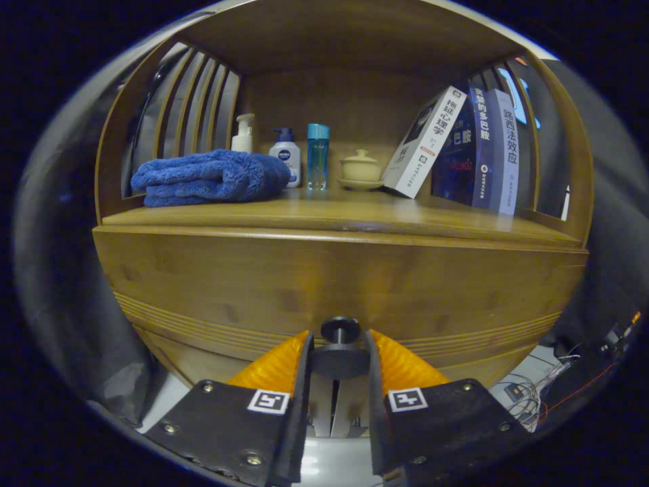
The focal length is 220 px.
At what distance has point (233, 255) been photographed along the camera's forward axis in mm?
131

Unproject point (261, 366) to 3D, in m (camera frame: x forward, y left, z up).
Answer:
(0.094, 0.034, -0.071)

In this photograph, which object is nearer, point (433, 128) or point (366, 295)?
point (366, 295)

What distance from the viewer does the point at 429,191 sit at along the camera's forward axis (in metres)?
0.436

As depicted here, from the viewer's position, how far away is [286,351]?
112 millimetres

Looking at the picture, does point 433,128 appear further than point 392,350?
Yes

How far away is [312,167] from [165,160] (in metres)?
0.251

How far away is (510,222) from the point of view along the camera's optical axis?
168 millimetres

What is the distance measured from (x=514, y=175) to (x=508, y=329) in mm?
252

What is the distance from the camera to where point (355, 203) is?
0.648ft

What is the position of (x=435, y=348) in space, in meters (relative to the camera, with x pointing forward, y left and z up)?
(0.146, -0.089, -0.098)

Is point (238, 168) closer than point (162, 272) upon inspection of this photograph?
No

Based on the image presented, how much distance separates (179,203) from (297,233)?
0.158m

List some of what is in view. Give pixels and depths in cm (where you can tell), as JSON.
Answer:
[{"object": "white lotion bottle", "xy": [286, 156]}, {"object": "folded blue towel", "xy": [211, 177], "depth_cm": 18.0}, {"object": "blue tumbler", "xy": [318, 155], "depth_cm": 36.3}, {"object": "countertop", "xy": [337, 216], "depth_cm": 13.3}, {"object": "saucer", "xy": [362, 186], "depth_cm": 35.5}, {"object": "white pump bottle", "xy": [243, 133], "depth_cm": 37.0}]

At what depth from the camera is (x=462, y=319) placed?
137 millimetres

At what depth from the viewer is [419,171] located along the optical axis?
0.276 m

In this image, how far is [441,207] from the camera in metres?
0.223

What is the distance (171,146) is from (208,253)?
0.267 meters
